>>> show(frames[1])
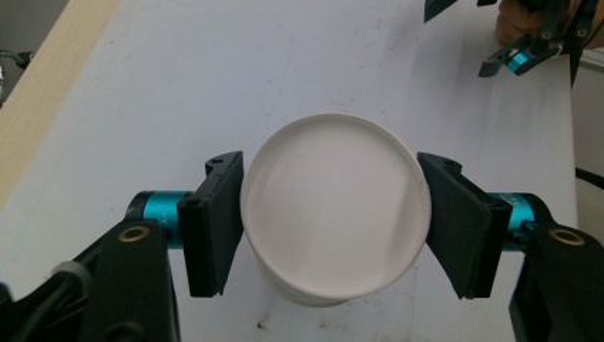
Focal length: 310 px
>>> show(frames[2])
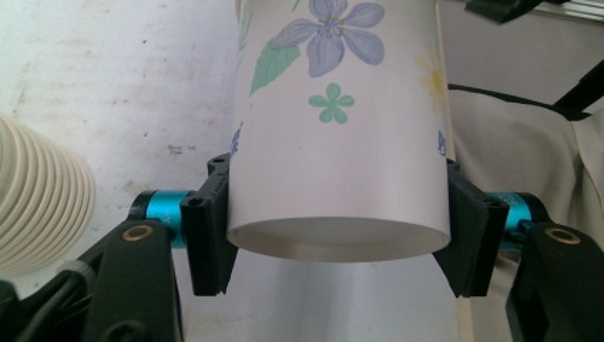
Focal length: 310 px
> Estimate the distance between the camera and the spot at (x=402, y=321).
16.0 cm
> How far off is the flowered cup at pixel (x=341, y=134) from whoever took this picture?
5.7 cm
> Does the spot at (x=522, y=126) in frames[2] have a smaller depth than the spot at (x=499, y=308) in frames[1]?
no
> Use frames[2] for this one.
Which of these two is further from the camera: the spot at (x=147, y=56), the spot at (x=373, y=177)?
the spot at (x=147, y=56)
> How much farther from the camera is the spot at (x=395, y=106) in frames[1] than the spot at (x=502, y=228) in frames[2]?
25.1 cm
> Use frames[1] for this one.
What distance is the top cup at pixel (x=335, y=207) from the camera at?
8.1 cm
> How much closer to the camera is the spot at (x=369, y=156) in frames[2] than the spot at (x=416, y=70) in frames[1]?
27.5 cm
